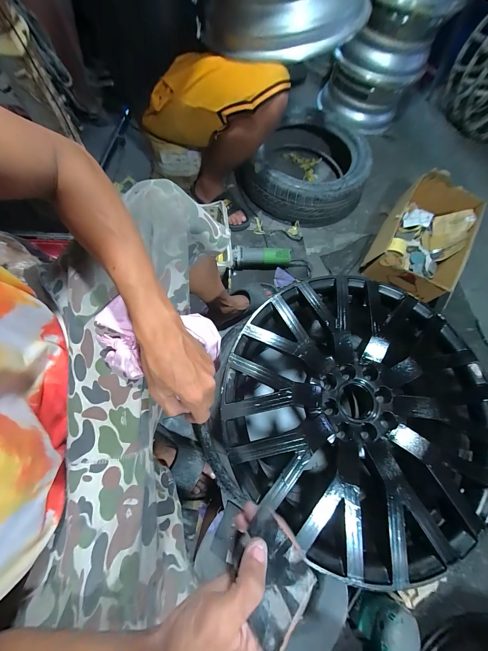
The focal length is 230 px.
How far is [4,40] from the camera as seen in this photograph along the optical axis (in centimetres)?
36.1

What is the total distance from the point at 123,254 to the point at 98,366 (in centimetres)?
15.8

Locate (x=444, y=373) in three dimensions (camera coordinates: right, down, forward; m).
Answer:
(0.351, 0.083, 0.410)

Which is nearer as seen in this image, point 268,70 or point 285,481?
point 285,481

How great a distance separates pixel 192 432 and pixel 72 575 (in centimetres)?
41.7

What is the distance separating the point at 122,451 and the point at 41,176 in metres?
0.320

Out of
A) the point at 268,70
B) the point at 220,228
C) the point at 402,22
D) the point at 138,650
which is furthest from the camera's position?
the point at 402,22

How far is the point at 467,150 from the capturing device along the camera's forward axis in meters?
1.281

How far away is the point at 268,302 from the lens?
425mm

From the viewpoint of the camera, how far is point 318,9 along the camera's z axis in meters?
0.471

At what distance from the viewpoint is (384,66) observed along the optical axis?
3.193 ft

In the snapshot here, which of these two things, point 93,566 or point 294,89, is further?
point 294,89

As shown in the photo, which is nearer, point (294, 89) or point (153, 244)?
point (153, 244)

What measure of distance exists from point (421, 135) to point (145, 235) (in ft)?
5.217

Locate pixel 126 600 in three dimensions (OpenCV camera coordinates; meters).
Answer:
(-0.122, 0.284, 0.244)

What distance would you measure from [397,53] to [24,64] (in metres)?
1.293

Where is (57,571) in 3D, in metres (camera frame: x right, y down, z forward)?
(-0.208, 0.273, 0.262)

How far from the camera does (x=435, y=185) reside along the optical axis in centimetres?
91.1

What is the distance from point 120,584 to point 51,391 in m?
0.231

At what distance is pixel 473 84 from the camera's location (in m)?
1.084

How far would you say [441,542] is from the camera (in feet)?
1.076

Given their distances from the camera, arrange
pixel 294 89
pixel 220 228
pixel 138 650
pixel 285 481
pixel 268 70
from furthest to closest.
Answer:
pixel 294 89 → pixel 268 70 → pixel 220 228 → pixel 285 481 → pixel 138 650

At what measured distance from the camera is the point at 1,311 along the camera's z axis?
23.1 centimetres
